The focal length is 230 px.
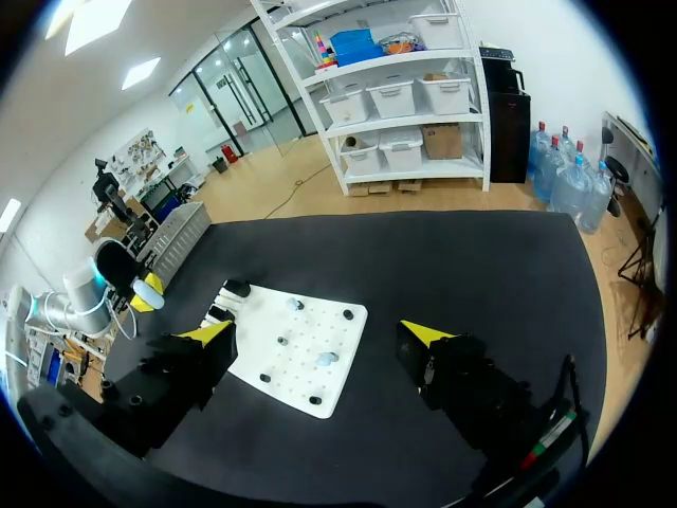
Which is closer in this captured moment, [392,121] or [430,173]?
[392,121]

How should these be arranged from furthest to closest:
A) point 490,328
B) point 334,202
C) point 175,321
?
point 334,202 > point 175,321 > point 490,328

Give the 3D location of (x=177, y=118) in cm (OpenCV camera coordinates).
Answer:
(-312.0, -272.6, 337.3)

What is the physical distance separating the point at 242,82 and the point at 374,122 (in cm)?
231.6

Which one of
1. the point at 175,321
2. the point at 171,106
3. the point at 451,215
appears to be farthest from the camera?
the point at 171,106

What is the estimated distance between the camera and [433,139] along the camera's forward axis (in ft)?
4.38

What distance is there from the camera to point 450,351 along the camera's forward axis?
63 mm

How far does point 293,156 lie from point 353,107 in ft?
6.19

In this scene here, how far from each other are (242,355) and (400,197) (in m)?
1.56

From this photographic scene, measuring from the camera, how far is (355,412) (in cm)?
20.3

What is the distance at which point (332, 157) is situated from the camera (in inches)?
63.46

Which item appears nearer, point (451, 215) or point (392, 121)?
point (451, 215)

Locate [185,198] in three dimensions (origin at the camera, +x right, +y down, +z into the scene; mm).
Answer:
(-2621, -914, 3563)

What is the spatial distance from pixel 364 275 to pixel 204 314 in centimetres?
33.0

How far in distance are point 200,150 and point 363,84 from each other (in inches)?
164.69

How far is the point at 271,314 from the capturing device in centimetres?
33.7

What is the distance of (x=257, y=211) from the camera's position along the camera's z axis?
2.27m

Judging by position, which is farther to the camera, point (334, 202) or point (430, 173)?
point (334, 202)

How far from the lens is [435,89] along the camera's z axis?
906 mm

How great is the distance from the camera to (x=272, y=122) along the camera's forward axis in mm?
3145

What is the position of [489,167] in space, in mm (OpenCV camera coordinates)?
(1130, -545, 1164)

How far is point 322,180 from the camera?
7.177 feet

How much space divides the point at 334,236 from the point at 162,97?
5218 millimetres
